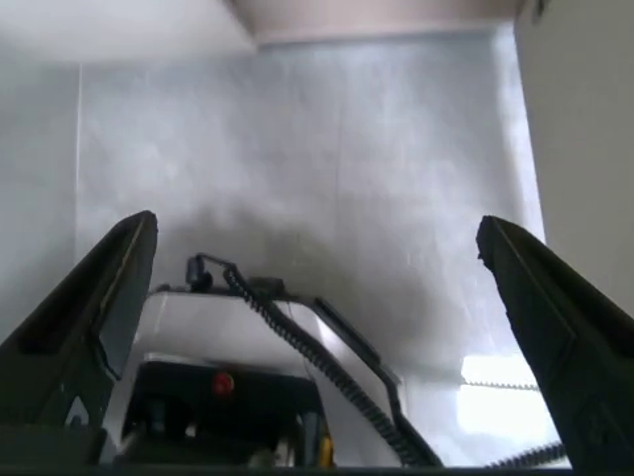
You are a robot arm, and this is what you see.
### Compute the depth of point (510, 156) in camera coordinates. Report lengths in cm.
Maybe 72 cm.

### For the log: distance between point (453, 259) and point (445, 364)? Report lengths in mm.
It comes to 178 mm.

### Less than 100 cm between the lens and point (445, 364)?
yes

